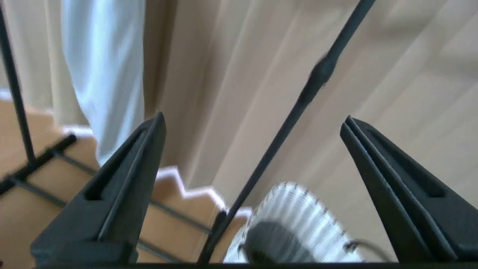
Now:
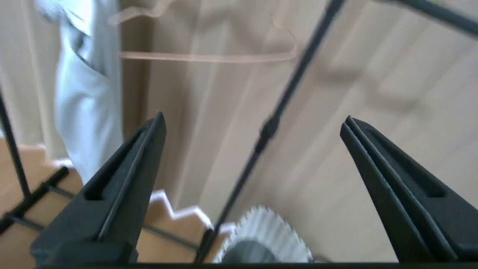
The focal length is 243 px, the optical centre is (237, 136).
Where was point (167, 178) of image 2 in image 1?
[181, 152]
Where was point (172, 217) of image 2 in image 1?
[184, 196]
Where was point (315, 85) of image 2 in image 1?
[367, 39]
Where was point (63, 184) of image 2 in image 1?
[71, 152]
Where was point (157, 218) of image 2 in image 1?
[167, 195]
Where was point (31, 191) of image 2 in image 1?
[36, 156]
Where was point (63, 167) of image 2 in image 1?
[71, 134]
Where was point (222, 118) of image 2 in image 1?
[251, 80]
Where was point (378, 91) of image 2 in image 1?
[444, 49]
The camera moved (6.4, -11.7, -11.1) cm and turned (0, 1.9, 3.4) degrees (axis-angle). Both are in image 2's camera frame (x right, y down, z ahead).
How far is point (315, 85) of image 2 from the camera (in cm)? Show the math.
Same point in image 1: (367, 39)
Lens distortion: small
Without the rotation = (367, 39) rotated by (0, -1.9, -3.4) degrees = (351, 33)
Parallax in y = 33 - 85 = -52 px
Pixels from centre = 33 - 136 = -103 px
Depth = (focal length · move down - pixels from centre · move ahead) / parallax = (243 · (-11.7) - (-103) · (-11.1)) / (-52) = (-2843.1 - 1143.3) / (-52) = -3986.4 / (-52) = 76.7 cm
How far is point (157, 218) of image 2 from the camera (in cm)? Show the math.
Same point in image 1: (167, 195)
Lens distortion: small
Without the rotation = (167, 195) rotated by (0, -1.9, -3.4) degrees = (162, 200)
Parallax in y = 200 - 218 = -18 px
Pixels from centre = 200 - 136 = 64 px
Depth = (focal length · move down - pixels from centre · move ahead) / parallax = (243 · (-11.7) - 64 · (-11.1)) / (-18) = (-2843.1 - (-710.4)) / (-18) = -2132.7 / (-18) = 118.5 cm
